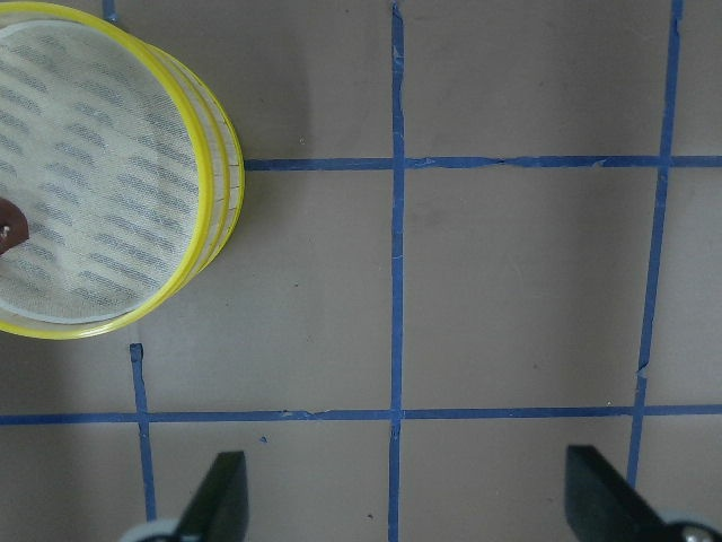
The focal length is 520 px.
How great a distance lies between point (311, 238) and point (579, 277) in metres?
0.247

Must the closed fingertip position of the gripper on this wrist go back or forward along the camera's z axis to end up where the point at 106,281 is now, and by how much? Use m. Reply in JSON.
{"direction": "forward", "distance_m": 0.231}

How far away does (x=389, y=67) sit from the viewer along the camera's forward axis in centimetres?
44.6

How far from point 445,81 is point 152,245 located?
0.895ft

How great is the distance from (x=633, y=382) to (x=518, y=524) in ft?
0.602

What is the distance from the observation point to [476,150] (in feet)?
1.498

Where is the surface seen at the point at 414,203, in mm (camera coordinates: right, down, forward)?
(46, -60, 467)

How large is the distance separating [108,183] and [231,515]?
1.038 ft

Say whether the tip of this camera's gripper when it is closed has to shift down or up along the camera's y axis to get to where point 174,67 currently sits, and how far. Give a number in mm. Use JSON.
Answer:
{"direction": "up", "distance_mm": 202}

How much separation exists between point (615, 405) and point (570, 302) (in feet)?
0.384

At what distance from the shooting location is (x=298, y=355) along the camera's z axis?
1.624 ft

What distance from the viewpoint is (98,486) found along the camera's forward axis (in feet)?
1.699

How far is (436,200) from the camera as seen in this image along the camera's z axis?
46.6cm

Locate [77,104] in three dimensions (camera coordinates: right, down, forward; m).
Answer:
(-0.201, -0.117, 0.367)

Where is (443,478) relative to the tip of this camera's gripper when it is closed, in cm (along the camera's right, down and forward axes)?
(6.8, 14.8, 36.0)

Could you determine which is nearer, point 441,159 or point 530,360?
point 441,159

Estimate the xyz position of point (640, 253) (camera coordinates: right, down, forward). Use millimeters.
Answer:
(252, -16, 477)

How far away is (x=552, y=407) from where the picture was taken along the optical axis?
1.665 feet

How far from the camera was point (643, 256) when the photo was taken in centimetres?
47.8

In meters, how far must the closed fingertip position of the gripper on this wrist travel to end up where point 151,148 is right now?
0.306

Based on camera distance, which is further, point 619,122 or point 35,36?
point 619,122

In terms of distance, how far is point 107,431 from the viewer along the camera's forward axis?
1.664ft

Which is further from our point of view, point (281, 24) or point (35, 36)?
point (281, 24)

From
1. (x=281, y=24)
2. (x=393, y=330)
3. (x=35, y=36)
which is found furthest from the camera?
(x=393, y=330)

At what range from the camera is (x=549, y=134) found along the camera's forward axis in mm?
453

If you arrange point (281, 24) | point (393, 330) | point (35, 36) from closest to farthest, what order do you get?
point (35, 36)
point (281, 24)
point (393, 330)

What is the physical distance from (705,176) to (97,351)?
0.576m
